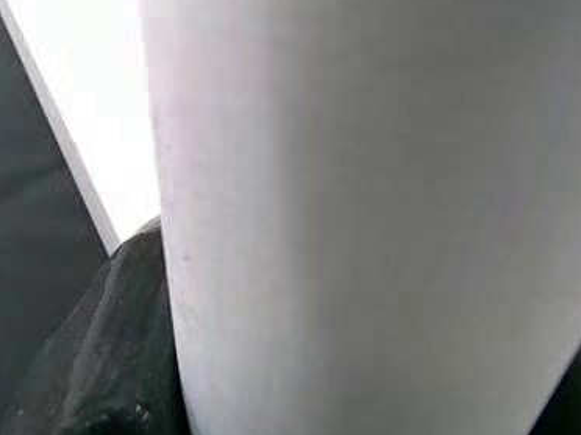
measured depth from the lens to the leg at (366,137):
2.0 in
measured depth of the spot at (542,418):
2.5 in
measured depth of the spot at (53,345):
2.6 in
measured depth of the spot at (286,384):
2.2 in
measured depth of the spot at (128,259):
2.8 in
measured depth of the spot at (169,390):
2.5 in
